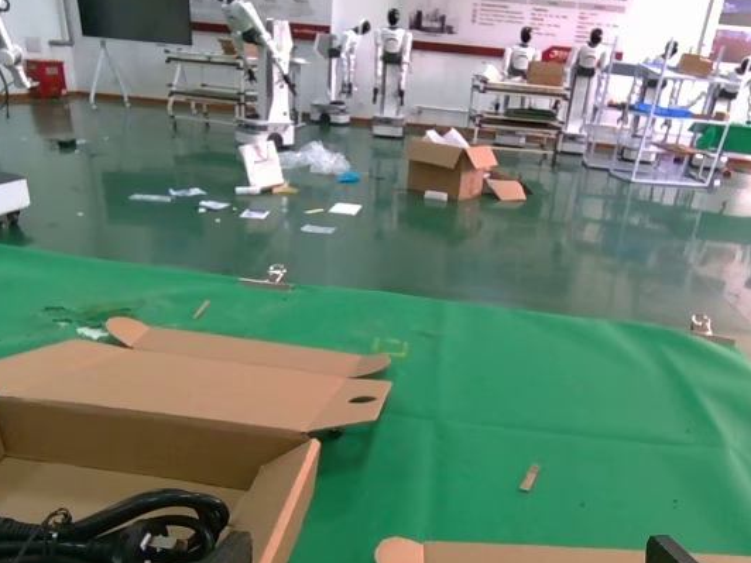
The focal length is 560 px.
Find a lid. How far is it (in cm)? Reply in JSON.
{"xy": [192, 343], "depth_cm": 59.1}
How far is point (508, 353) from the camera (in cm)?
63.5
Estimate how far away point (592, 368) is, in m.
0.61
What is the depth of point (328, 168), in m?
4.62
